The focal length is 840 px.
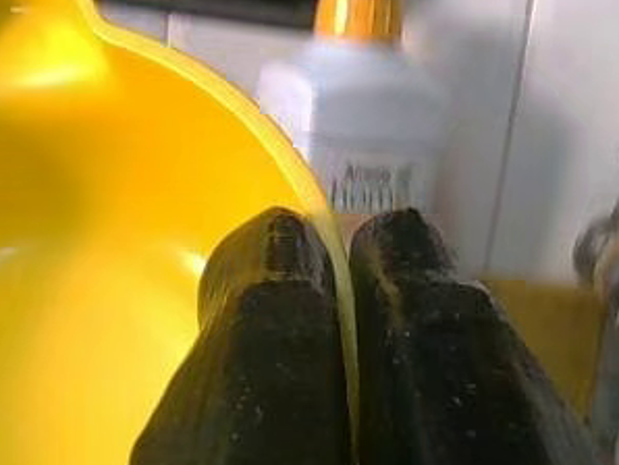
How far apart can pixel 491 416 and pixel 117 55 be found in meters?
0.09

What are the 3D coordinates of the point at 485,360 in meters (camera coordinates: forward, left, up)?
(0.068, -0.014, -0.010)

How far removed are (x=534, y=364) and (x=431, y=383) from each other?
0.01 meters

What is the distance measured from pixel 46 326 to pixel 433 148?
25.9cm

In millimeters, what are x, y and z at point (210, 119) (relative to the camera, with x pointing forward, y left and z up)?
(122, 15, 17)

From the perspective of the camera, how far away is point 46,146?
145 mm

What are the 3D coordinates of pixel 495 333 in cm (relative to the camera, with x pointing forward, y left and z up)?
(7.2, -1.5, -0.8)

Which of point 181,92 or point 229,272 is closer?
point 229,272

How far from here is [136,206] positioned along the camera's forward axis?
5.75 inches

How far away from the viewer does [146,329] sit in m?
0.14

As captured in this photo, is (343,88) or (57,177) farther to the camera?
(343,88)

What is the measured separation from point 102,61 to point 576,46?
1.164 ft

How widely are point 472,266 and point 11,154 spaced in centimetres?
35.1

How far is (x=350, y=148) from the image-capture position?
366mm

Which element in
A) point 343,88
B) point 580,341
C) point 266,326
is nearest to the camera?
point 266,326

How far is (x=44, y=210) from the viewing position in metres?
0.15

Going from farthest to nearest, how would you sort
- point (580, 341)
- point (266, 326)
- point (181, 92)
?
1. point (580, 341)
2. point (181, 92)
3. point (266, 326)

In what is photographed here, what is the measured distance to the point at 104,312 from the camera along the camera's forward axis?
0.484 feet

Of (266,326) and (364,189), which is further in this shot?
(364,189)

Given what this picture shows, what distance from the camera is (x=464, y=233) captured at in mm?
463

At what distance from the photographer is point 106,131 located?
140 mm

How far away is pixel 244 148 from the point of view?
0.12 meters

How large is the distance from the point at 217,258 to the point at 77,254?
0.07 meters
